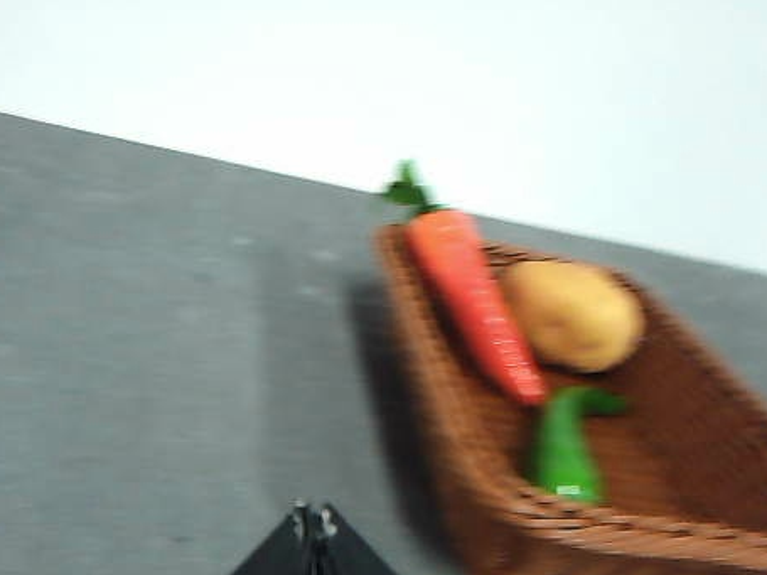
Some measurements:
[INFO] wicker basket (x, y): <641, 550>
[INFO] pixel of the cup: Not in frame
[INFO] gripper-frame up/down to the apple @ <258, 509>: Not in the image
